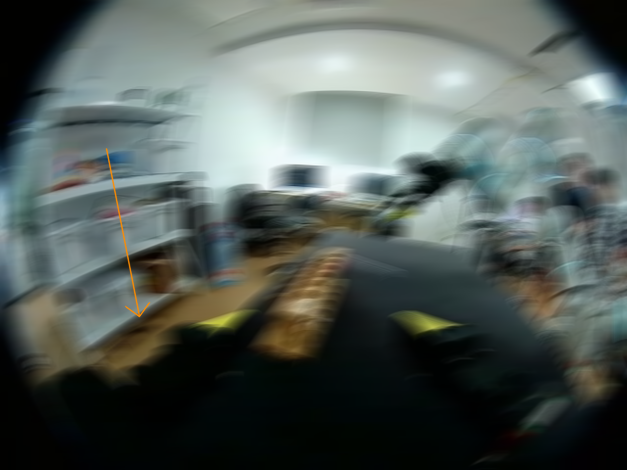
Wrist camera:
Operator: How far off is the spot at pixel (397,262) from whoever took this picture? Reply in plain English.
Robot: Maybe 637 millimetres.
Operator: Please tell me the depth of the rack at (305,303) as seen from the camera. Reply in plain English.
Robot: Close to 243 millimetres.
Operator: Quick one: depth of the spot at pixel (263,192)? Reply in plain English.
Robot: The depth is 2776 millimetres.
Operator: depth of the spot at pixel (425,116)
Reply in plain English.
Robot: 2240 millimetres, roughly.
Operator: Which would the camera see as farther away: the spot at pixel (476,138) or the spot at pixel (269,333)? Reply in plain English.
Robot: The spot at pixel (476,138), it's more distant.
